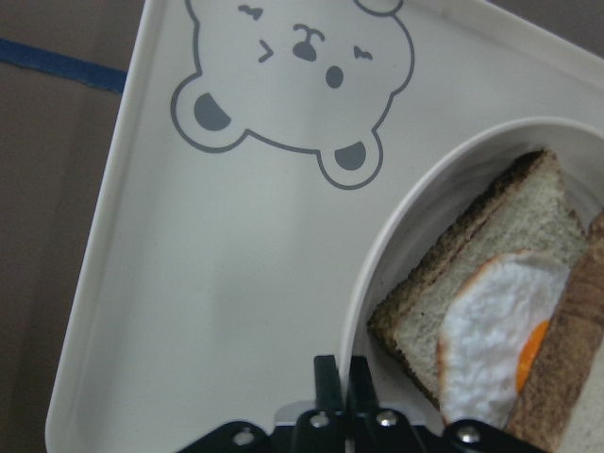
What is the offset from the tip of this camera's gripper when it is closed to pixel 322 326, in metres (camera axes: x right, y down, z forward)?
(-0.003, -0.008, 0.060)

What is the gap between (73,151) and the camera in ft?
0.59

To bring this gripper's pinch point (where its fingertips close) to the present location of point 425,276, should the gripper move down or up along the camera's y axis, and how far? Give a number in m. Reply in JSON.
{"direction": "up", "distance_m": 0.038}

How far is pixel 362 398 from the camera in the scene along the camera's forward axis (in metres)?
0.13

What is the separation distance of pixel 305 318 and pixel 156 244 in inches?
3.13

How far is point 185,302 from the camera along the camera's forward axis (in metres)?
0.20

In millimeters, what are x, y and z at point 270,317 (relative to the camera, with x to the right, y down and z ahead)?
(-16, 43, 211)

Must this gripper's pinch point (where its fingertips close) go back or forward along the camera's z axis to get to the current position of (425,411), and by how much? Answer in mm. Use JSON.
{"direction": "forward", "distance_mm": 24}

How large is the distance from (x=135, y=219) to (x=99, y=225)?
0.047 feet

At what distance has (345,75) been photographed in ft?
0.71

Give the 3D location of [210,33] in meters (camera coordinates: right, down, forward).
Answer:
(-0.041, -0.086, 0.194)

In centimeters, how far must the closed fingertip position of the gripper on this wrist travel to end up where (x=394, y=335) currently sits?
2.8

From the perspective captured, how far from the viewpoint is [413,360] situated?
0.17m

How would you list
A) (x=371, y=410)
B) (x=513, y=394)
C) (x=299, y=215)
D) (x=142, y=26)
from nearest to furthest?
(x=371, y=410), (x=513, y=394), (x=142, y=26), (x=299, y=215)

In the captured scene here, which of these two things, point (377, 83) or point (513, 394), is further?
point (377, 83)

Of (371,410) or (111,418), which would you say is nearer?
(371,410)

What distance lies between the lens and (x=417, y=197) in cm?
17.5

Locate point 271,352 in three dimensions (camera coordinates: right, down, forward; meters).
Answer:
(-0.016, 0.060, 0.213)

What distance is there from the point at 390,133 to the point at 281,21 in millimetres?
76

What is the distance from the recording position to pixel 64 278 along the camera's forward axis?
0.18 m

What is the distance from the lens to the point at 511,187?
0.592ft

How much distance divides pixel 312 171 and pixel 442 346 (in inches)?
3.91

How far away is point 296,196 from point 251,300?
5.4cm

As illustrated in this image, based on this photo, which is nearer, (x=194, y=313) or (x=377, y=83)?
(x=194, y=313)

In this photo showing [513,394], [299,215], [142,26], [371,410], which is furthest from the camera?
[299,215]

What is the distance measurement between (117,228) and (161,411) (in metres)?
0.09

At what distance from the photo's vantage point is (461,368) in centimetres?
16.2
